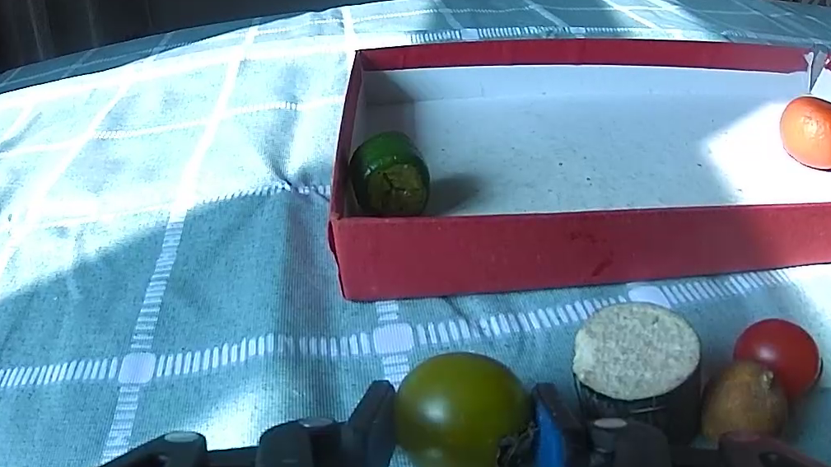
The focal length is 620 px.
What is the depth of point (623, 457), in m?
0.09
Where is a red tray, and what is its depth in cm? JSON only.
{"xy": [648, 252], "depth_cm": 20.8}
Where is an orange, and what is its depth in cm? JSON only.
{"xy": [818, 132], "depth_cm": 27.8}
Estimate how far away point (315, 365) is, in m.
0.18
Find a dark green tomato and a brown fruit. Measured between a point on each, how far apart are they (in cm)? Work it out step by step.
Dark green tomato: pixel (463, 422), depth ≈ 13.2 cm
Brown fruit: pixel (744, 401), depth ≈ 14.4 cm
Gap in the image plane ≈ 7.2 cm
Depth gap = 14.4 - 13.2 = 1.2 cm
Straight-line distance = sqrt(gap in the image plane^2 + depth gap^2) = sqrt(7.2^2 + 1.2^2) = 7.3 cm
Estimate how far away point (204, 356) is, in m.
0.19
